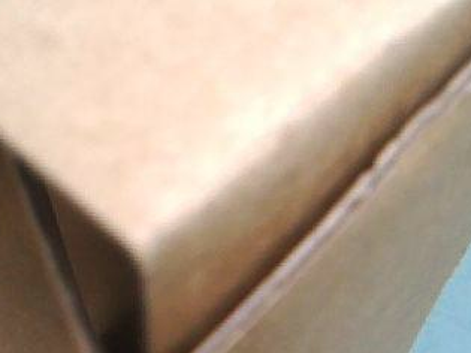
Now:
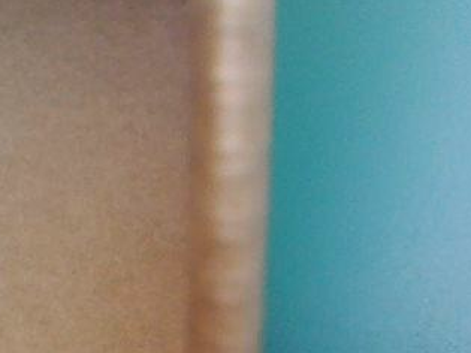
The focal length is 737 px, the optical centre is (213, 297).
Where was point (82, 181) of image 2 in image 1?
out of view
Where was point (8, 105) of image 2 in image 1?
out of view
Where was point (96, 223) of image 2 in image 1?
out of view
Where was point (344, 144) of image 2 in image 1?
out of view
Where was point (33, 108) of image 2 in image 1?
out of view
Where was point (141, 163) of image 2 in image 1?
out of view
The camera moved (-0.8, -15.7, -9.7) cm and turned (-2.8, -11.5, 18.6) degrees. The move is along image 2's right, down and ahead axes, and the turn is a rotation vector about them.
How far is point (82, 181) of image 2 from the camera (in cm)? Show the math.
In image 1: out of view, so can't triangulate
Estimated depth ≈ 16.2 cm
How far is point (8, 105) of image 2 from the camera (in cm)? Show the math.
In image 1: out of view, so can't triangulate
Estimated depth ≈ 16.0 cm
